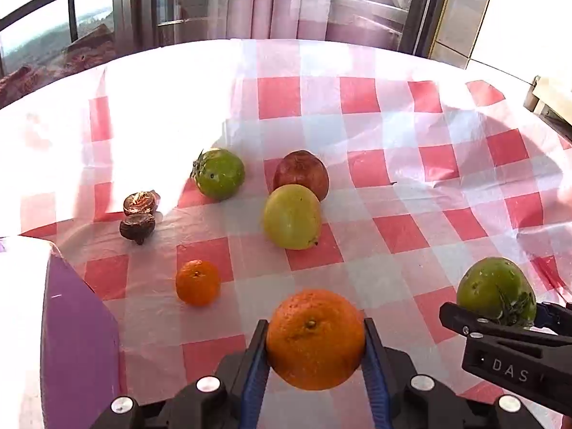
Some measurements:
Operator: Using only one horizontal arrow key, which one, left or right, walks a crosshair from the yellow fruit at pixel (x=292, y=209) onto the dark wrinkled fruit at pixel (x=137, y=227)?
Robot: left
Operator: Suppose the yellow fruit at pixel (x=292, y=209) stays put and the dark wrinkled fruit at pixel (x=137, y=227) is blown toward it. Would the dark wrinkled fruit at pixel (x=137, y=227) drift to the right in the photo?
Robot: yes
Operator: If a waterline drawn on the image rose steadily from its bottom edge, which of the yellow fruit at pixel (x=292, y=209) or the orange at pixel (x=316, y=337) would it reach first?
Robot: the orange
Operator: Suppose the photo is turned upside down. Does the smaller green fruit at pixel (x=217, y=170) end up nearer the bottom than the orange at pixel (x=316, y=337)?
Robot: yes
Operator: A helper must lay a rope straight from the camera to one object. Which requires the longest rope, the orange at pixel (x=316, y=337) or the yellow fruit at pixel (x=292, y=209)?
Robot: the yellow fruit
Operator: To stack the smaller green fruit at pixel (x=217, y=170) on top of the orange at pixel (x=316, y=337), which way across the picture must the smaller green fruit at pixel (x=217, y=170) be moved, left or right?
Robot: right
